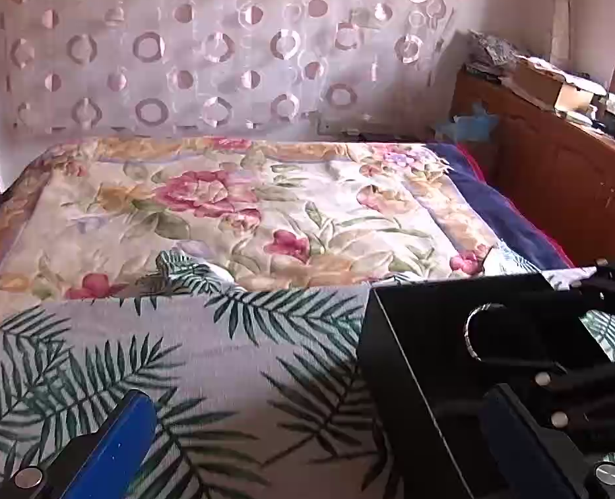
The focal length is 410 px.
<question>If I'm looking through this camera, how far away is pixel (x=367, y=358) (millimetres)?</question>
<answer>228 millimeters.</answer>
<question>Tell me the distance from the viewpoint to pixel (x=530, y=498). (Unit: millimetres)</question>
<answer>71 millimeters.</answer>
<question>Given 4000 millimeters, is pixel (x=323, y=12) nearer the camera than that?</question>
<answer>Yes.</answer>
<question>Looking at this photo, what's the depth of pixel (x=363, y=109) (millimetres)?</question>
<answer>2004 millimeters.</answer>
